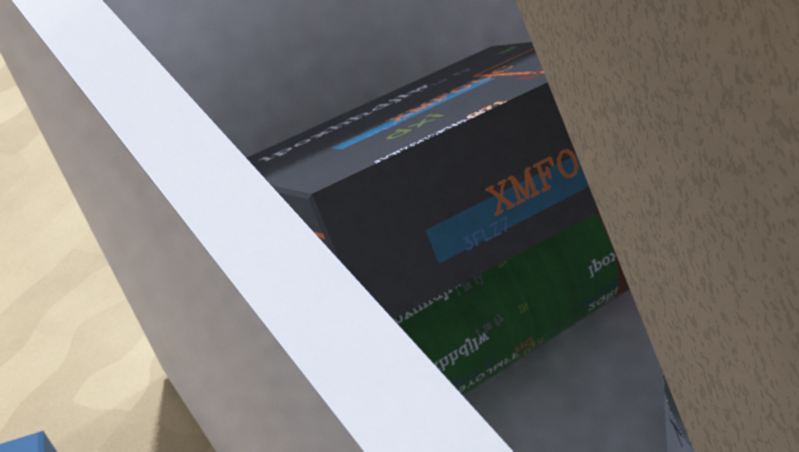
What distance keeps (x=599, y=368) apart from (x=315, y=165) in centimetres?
12.1

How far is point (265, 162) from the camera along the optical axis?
0.277 meters

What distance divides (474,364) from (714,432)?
14.5 centimetres

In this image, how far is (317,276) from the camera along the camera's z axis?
0.138m

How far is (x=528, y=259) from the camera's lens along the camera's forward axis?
30.5cm

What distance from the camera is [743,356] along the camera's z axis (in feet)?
0.476

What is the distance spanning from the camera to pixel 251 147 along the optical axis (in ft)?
1.062

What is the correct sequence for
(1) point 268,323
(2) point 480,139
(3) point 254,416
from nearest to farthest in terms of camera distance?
1. (1) point 268,323
2. (3) point 254,416
3. (2) point 480,139

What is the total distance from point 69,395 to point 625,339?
0.168 meters

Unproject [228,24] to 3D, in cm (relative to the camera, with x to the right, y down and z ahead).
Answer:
(-4.3, -5.0, 30.0)

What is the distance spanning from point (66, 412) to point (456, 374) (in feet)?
0.427

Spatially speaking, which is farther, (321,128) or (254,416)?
(321,128)

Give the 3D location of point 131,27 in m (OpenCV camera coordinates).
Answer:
(-0.064, -0.047, 0.286)

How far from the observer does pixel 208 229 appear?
14.7 cm

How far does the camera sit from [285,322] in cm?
13.3

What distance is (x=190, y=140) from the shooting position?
0.160 metres

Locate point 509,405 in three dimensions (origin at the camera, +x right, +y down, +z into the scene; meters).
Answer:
(0.030, 0.049, 0.327)

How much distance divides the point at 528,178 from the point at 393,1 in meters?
0.103

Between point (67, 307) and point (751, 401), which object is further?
point (67, 307)

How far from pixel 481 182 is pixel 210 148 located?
0.281 ft

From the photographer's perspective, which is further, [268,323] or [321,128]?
[321,128]

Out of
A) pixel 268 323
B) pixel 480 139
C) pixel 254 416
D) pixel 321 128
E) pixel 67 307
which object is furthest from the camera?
pixel 67 307

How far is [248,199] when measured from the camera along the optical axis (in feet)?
0.491
